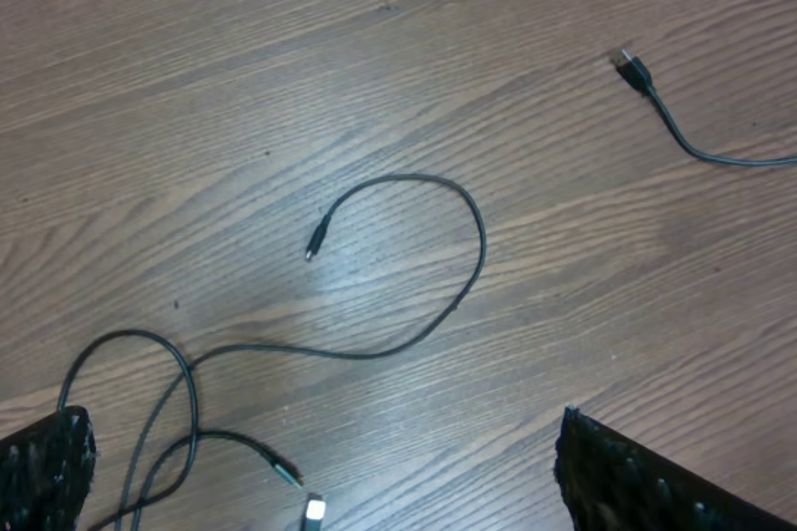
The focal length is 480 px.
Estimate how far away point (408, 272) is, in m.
0.410
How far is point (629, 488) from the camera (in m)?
0.073
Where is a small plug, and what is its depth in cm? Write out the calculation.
Position in the image: (630, 67)
Opposite edges: (616, 53), (651, 87)
Apparent size = √((651 - 616)² + (87 - 53)²) = 49 px
True size ≈ 4.4 cm
Depth = focal length × true size / apparent size = 480 × 4.4 / 49 = 43.1 cm
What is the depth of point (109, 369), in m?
0.392
